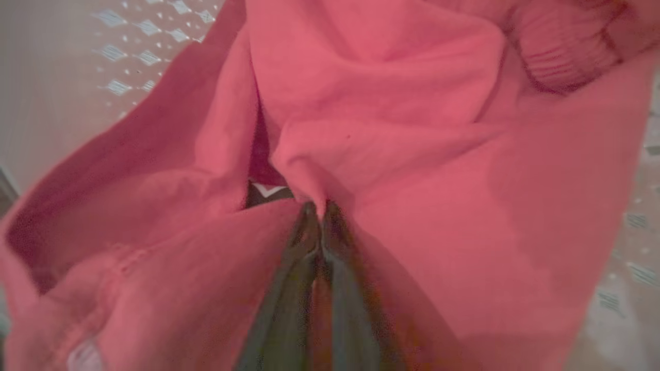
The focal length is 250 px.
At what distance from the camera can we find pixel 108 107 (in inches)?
10.54

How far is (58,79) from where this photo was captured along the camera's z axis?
0.276m

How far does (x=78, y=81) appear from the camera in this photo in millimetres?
268

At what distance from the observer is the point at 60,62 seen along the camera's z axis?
267 millimetres

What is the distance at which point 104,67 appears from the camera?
25.2cm

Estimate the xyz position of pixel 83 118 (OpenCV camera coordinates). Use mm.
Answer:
(-284, -69, 283)

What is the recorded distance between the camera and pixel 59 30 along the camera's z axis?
255 mm

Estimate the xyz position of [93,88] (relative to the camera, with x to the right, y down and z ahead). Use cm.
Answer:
(-25.7, -9.8, 26.5)

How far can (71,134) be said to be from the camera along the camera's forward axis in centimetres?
29.6

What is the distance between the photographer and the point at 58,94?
0.927 ft

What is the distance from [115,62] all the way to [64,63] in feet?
0.286

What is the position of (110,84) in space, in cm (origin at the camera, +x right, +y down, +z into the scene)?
(-22.9, -9.9, 25.7)

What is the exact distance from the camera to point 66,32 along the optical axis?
253mm
